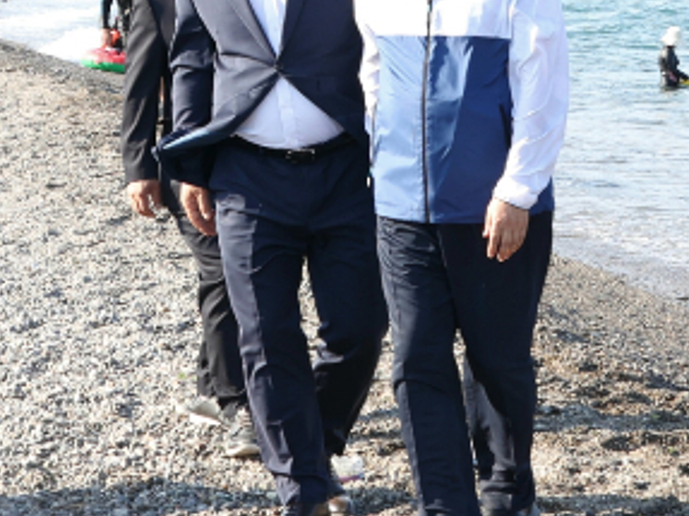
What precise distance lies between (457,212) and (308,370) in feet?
2.57

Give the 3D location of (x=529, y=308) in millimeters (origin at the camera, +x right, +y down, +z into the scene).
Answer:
(492, 134, 3747)

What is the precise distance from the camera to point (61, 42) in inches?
1014

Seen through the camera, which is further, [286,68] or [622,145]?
[622,145]

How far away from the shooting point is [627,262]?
32.6ft

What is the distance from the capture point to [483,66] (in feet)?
11.6

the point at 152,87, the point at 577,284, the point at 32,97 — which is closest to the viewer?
the point at 152,87

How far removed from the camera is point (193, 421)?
17.2 ft

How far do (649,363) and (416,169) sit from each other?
3.47 m

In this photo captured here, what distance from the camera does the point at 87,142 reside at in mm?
11996

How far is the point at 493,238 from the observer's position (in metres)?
3.52

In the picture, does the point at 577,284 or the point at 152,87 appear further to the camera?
the point at 577,284

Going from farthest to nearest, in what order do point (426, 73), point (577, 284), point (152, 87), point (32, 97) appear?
point (32, 97) → point (577, 284) → point (152, 87) → point (426, 73)

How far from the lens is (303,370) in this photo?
13.4 ft

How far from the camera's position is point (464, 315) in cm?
374

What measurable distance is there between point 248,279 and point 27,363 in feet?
7.45

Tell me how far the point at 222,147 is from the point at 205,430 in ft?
4.74

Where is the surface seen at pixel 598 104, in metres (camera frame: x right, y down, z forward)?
(3.61, -2.18, 19.91)

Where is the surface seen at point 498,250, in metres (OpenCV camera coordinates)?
(0.39, -0.02, 3.54)

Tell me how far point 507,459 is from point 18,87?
1265 cm

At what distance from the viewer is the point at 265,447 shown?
4137 millimetres

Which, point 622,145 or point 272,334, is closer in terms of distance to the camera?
point 272,334

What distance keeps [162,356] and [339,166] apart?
2364 mm
